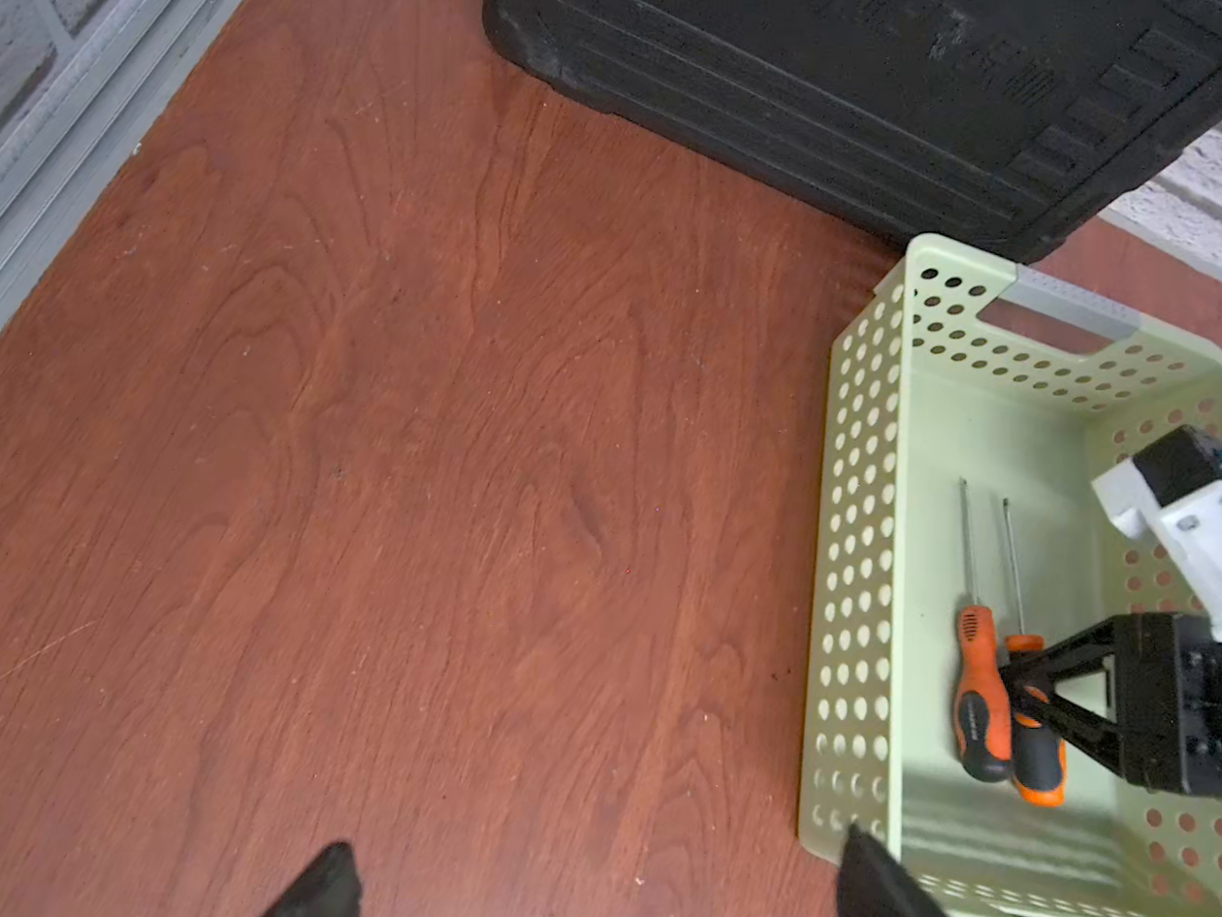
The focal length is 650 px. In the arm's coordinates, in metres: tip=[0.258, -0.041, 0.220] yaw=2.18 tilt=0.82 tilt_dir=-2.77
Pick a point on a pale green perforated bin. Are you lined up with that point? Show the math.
Pale green perforated bin: at (1145, 886)
Where the gripper would land if lowered vertically: (481, 774)
Offset right in the picture ≈ 0.333 m
Offset up in the picture ≈ -0.057 m
Picture right, in the arm's axes = (cos(yaw), sin(yaw)) = (cos(2.18), sin(2.18)) = (-0.572, 0.820)
Picture up, in the arm's axes = (-sin(yaw), cos(yaw)) = (-0.820, -0.572)
Move = offset right × picture right + offset up × picture up = 0.333 × (-0.572, 0.820) + (-0.057) × (-0.820, -0.572) = (-0.144, 0.306) m
Goal = tip + move = (0.258, -0.041) + (-0.144, 0.306) = (0.114, 0.265) m
Distance to move = √((-0.144)² + 0.306²) = 0.338 m
Lined up (within 0.02 m)? 0.338 ≥ 0.02, so no
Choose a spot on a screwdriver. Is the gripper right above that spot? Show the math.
Screwdriver: at (983, 728)
Where the gripper would land if lowered vertically: (481, 774)
Offset right in the picture ≈ 0.244 m
Offset up in the picture ≈ 0.015 m
Picture right, in the arm's axes = (cos(yaw), sin(yaw)) = (cos(2.18), sin(2.18)) = (-0.572, 0.820)
Picture up, in the arm's axes = (-sin(yaw), cos(yaw)) = (-0.820, -0.572)
Move = offset right × picture right + offset up × picture up = 0.244 × (-0.572, 0.820) + 0.015 × (-0.820, -0.572) = (-0.152, 0.191) m
Goal = tip + move = (0.258, -0.041) + (-0.152, 0.191) = (0.106, 0.150) m
Distance to move = √((-0.152)² + 0.191²) = 0.244 m
Lined up (within 0.02 m)? 0.244 ≥ 0.02, so no
